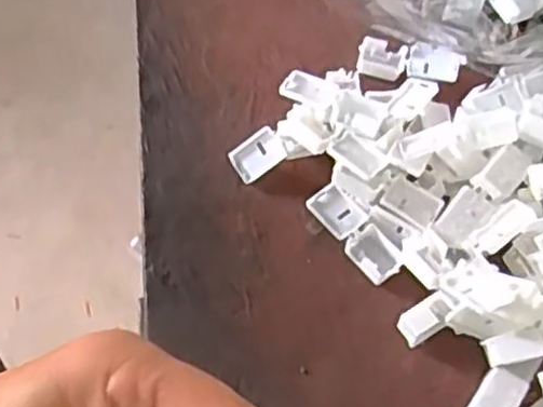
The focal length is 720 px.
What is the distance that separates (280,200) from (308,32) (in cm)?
11.1

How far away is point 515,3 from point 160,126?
0.653 ft

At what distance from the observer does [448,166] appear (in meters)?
0.376

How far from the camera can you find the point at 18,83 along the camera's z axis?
4.094 ft

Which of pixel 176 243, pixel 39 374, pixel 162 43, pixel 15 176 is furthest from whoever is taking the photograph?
pixel 15 176

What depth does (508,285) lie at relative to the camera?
12.87 inches

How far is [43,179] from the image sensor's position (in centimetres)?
120.5

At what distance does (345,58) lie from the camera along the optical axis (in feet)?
1.354

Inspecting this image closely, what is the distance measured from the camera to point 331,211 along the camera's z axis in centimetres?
37.2

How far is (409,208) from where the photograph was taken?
364 mm

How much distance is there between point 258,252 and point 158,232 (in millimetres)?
52

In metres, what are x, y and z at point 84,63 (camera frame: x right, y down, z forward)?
(-0.332, -0.249, 1.267)

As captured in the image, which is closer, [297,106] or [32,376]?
[32,376]

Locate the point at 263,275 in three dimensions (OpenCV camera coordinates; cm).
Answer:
(-0.4, 3.6, 36.0)

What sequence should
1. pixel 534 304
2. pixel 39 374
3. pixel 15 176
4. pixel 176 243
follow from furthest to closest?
pixel 15 176 > pixel 176 243 > pixel 534 304 > pixel 39 374

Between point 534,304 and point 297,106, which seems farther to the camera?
point 297,106

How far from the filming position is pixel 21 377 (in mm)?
204

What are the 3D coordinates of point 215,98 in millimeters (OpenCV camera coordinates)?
(-32, -59, 409)

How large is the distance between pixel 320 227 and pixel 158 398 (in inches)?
7.58

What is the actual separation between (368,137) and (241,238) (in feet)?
0.273

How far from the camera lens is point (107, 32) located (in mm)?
1287

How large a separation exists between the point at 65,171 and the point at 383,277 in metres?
0.946
